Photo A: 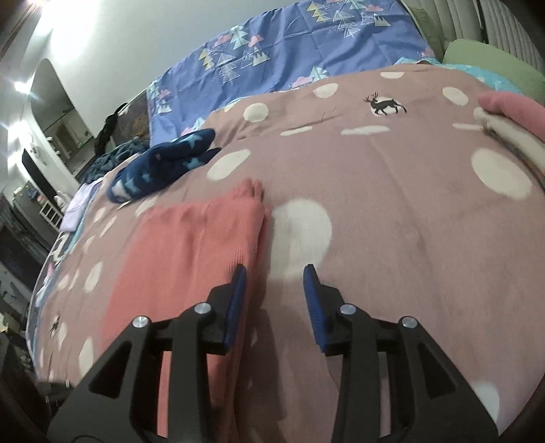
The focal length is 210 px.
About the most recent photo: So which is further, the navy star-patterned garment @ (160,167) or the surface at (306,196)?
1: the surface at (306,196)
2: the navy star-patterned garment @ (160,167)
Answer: 2
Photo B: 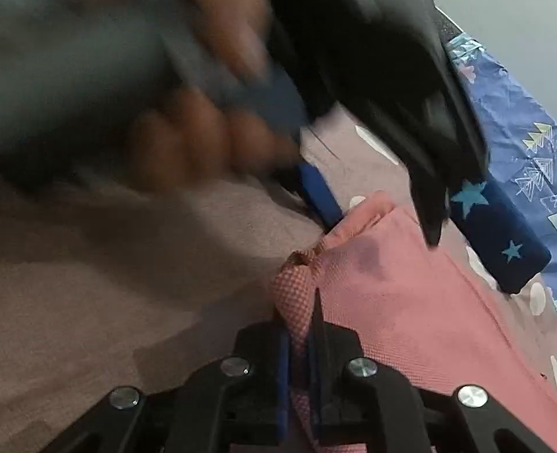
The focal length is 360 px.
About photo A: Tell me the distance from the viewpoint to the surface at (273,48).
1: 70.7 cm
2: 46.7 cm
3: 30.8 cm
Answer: 1
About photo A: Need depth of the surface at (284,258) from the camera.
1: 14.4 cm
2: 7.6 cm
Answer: 1
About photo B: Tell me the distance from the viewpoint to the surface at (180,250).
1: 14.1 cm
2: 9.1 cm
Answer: 1
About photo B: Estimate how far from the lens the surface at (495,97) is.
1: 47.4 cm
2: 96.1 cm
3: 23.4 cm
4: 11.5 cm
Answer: 2
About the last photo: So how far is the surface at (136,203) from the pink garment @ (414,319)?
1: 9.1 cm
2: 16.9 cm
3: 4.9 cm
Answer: 2
